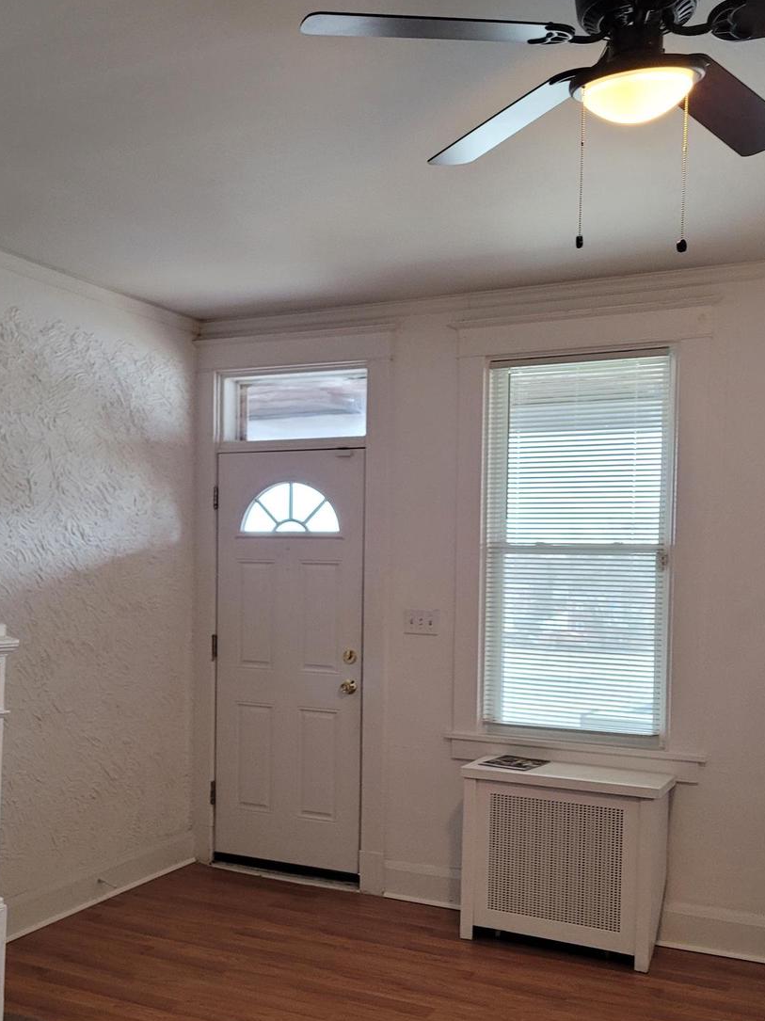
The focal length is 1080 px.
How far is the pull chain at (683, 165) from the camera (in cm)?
214.5
